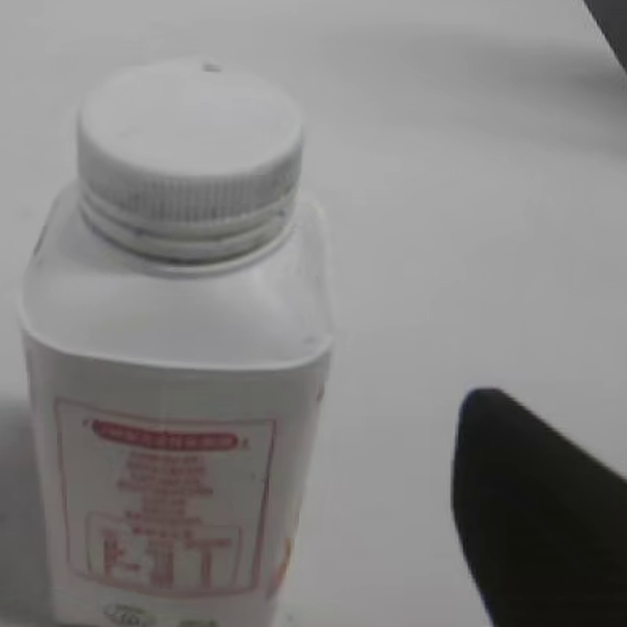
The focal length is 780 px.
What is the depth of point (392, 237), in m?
0.308
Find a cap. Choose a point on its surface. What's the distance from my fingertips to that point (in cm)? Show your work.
Where the fingertips would meet: pixel (218, 450), depth ≈ 12.0 cm
Cap: pixel (188, 142), depth ≈ 11.8 cm
Forward = object depth - fingertip depth = 11.8 - 12.0 = -0.2 cm
Right of the fingertips ≈ -0.5 cm
Down from the fingertips ≈ -4.7 cm
Distance = sqrt(forward^2 + right^2 + down^2) = sqrt((-0.2)^2 + (-0.5)^2 + (-4.7)^2) = 4.7 cm
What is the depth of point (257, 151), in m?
0.117
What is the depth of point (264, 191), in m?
0.118
